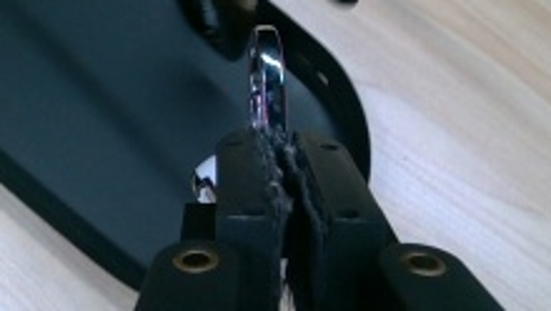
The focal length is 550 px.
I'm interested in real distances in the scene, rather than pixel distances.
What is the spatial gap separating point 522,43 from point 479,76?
0.109ft

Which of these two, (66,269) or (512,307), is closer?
(66,269)

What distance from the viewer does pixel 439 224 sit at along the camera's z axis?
29.7 centimetres

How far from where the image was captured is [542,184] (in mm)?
308

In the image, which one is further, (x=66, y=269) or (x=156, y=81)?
(x=156, y=81)

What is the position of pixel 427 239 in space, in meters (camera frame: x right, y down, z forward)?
(0.079, 0.044, 0.295)

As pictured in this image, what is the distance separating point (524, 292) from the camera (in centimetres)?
29.5

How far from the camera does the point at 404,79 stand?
31.2 cm

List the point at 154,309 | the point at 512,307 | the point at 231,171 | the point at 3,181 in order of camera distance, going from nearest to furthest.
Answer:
the point at 154,309 → the point at 231,171 → the point at 3,181 → the point at 512,307

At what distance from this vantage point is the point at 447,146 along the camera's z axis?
12.06 inches

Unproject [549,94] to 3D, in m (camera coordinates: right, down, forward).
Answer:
(0.154, -0.035, 0.319)

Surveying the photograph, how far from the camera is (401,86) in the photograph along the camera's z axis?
12.23 inches

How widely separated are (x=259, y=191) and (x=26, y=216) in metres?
0.228

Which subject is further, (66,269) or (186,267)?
(66,269)

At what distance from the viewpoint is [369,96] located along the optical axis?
1.008 feet

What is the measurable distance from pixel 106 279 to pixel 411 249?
22.8 centimetres

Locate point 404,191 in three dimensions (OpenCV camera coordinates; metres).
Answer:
(0.069, 0.020, 0.299)

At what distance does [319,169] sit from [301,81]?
0.211 m

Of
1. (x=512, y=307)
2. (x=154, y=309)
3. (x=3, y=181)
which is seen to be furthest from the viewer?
(x=512, y=307)

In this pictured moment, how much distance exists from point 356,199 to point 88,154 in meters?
0.227

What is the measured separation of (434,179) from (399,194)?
0.021 metres

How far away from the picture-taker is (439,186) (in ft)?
0.989

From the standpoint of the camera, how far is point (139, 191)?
0.930 feet
